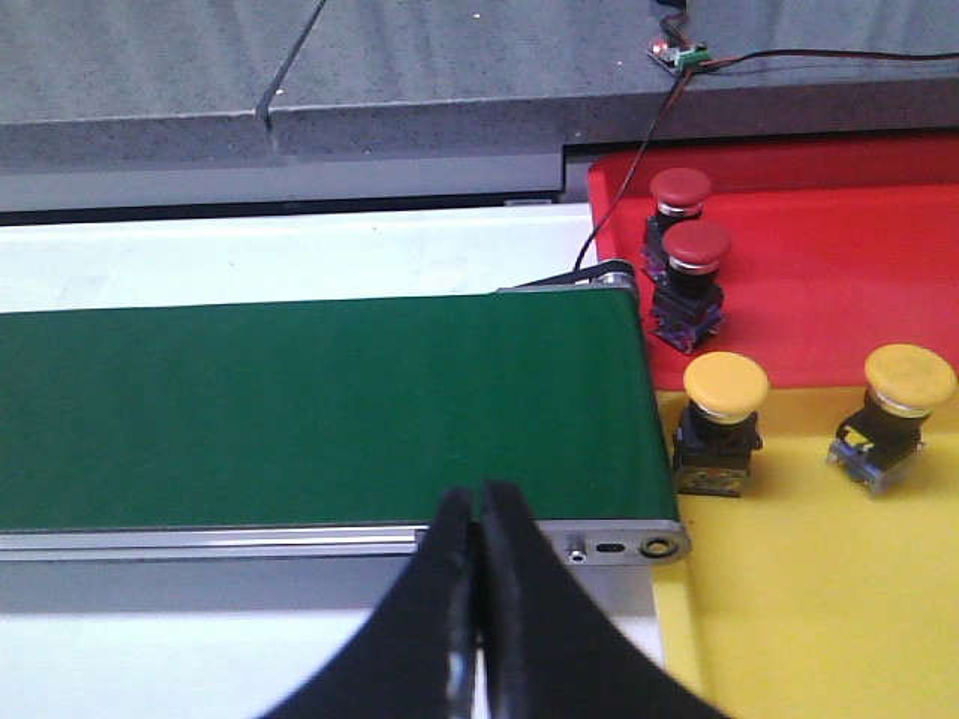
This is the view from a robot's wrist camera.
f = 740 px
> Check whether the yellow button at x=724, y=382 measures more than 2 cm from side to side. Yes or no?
yes
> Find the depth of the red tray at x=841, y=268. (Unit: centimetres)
roughly 50.4 cm
